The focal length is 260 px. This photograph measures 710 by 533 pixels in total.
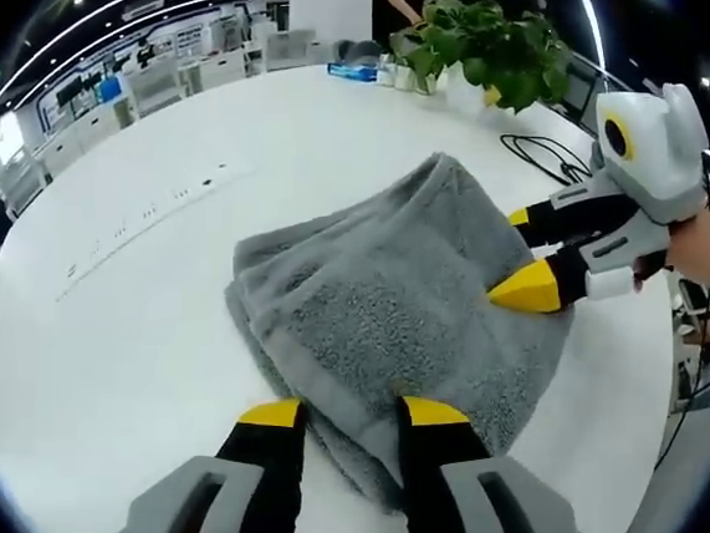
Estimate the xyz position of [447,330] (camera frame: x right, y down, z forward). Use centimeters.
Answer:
(4.9, 3.4, 13.3)

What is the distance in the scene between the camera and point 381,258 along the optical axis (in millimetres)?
148

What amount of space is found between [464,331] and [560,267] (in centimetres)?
7.3

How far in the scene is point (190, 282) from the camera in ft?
0.565

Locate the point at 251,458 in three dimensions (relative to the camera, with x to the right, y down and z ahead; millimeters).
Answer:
(-31, 56, 58)

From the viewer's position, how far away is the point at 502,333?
0.134 m

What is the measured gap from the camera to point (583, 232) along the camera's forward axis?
0.145 metres

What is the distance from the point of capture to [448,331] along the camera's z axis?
13.3 cm

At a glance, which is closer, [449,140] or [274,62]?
[449,140]

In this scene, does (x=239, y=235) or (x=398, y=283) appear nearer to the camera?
(x=398, y=283)

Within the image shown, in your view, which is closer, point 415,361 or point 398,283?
point 415,361

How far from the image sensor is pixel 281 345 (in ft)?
0.383

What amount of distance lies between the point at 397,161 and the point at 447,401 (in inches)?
10.29

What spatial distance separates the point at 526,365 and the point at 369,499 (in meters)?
0.115

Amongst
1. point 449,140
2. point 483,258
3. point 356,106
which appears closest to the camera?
point 483,258

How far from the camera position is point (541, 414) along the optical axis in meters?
0.123

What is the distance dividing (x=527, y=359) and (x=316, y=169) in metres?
0.256

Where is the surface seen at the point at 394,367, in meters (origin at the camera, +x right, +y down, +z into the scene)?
(0.019, 0.048, 0.118)

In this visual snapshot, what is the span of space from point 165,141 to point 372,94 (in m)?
0.428

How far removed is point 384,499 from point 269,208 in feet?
0.761

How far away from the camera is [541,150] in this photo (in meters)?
0.421

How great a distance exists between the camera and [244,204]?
228 millimetres

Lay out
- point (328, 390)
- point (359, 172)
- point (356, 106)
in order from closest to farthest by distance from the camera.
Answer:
point (328, 390) → point (359, 172) → point (356, 106)
